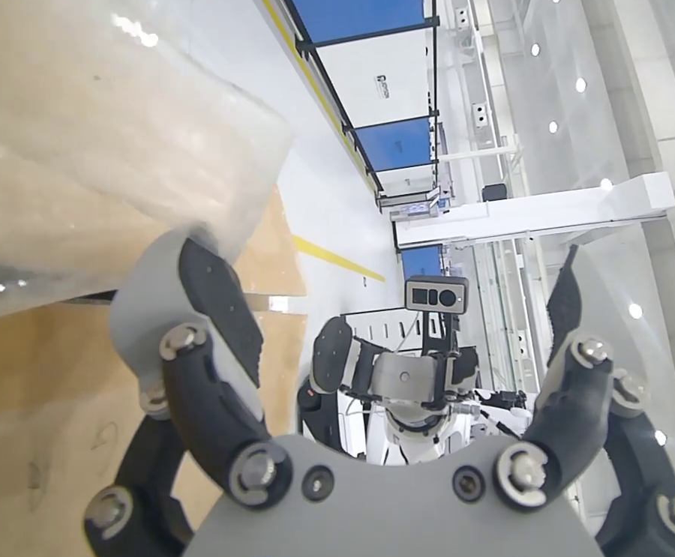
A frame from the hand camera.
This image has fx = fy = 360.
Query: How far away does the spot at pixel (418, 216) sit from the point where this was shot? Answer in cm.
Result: 608.2 cm
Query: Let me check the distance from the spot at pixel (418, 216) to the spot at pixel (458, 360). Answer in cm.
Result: 605.2 cm
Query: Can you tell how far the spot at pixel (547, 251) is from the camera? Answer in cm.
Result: 641.4 cm
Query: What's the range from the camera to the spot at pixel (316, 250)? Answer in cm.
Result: 280.3 cm
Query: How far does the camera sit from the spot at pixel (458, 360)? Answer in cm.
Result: 28.6 cm
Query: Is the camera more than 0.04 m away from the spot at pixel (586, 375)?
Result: yes
